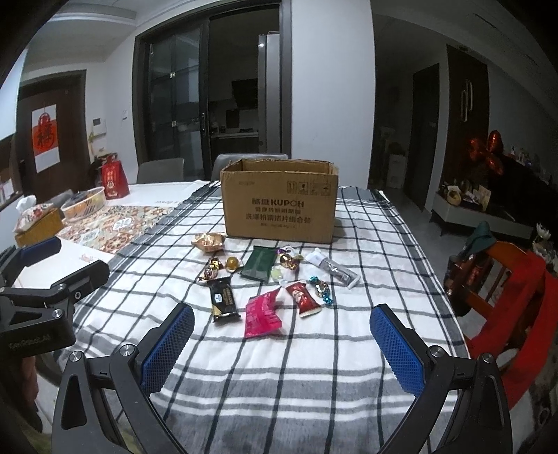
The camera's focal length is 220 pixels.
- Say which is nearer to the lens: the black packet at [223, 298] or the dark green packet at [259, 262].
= black packet
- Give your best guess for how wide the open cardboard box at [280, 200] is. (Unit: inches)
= 9.1
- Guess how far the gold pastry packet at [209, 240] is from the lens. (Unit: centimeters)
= 41.3
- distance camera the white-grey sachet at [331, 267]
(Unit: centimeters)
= 37.2
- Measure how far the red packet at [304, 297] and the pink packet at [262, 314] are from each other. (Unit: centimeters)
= 7.1
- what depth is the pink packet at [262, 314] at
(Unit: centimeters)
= 26.5
